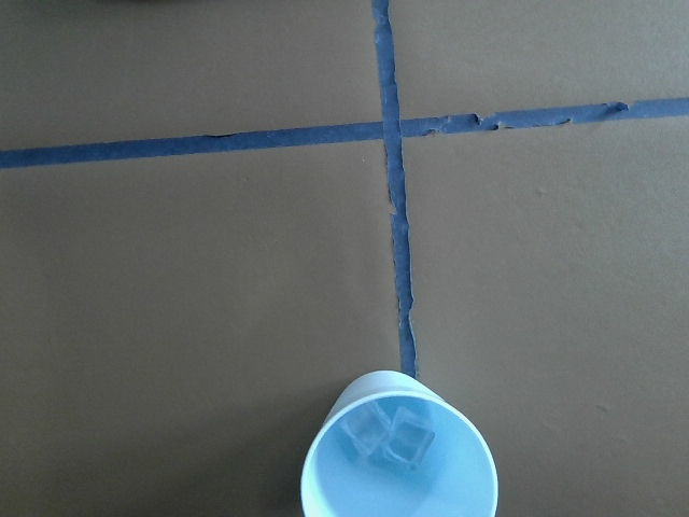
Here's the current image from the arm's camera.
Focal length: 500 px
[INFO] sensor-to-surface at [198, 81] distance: 277 mm
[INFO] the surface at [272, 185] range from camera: 277 mm
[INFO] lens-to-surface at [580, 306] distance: 277 mm
